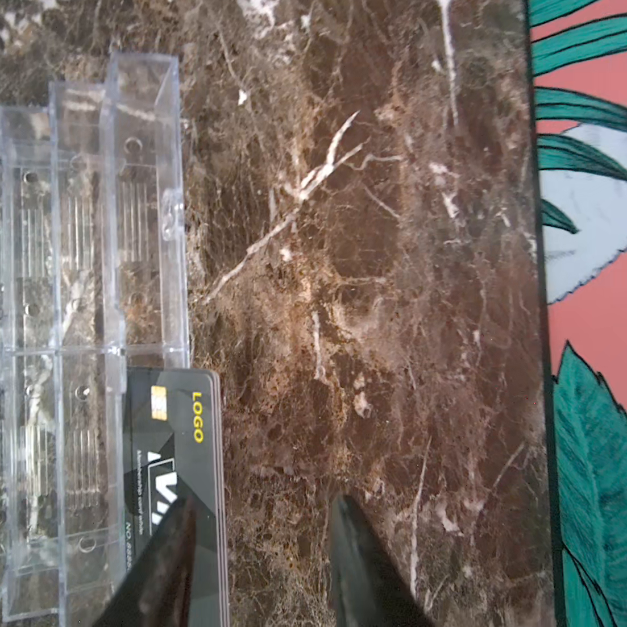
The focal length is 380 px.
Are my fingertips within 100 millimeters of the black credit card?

yes

